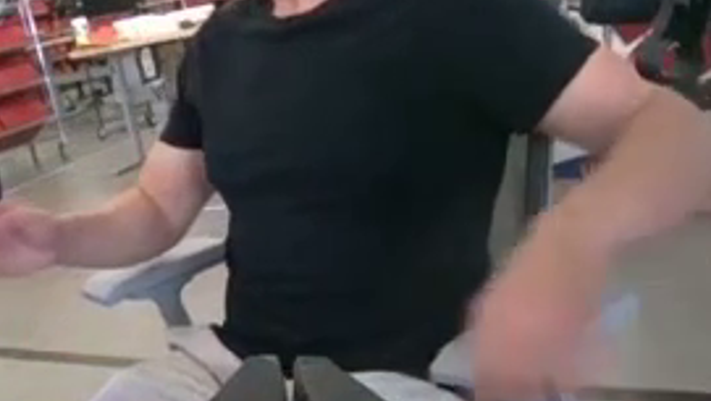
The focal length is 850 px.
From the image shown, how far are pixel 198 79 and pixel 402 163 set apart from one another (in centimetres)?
23.1

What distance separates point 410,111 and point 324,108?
0.07 m

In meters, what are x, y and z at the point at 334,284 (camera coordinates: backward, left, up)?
(-0.779, 0.022, -0.077)

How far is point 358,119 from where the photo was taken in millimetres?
739

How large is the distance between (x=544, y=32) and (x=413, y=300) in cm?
25.0

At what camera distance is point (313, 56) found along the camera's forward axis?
2.464 feet

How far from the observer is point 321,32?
29.47 inches

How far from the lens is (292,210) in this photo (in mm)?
780

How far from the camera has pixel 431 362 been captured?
800mm

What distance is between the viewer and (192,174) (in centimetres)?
86.6

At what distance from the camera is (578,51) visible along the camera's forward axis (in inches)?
27.97

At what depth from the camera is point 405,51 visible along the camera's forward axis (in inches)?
28.59

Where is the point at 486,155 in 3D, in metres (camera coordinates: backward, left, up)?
(-0.763, -0.108, 0.037)

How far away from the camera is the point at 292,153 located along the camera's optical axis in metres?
0.76

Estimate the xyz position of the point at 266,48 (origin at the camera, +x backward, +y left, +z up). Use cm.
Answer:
(-77.2, 8.3, 13.6)

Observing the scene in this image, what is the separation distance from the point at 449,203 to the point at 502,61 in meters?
0.13
